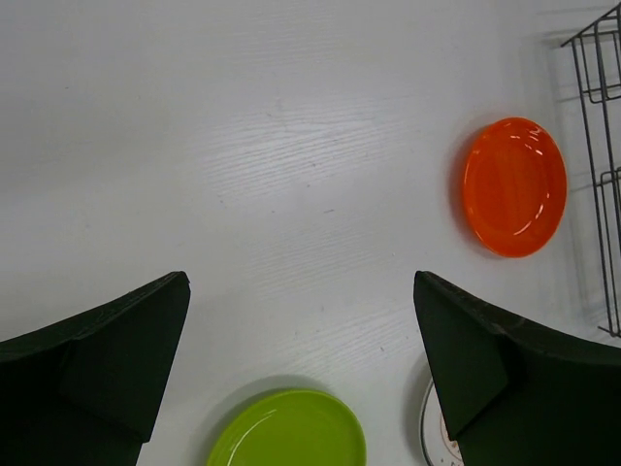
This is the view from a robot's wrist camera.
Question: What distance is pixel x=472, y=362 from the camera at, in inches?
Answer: It's roughly 3.8 in from the lens.

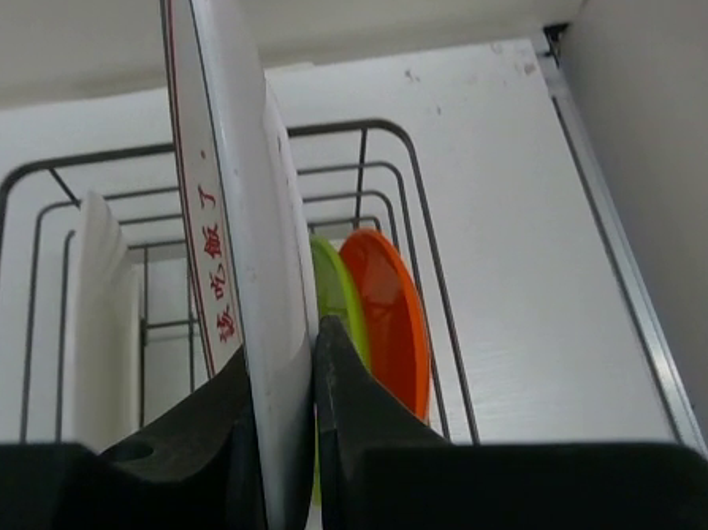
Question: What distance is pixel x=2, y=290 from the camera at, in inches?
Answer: It's roughly 17.8 in from the lens.

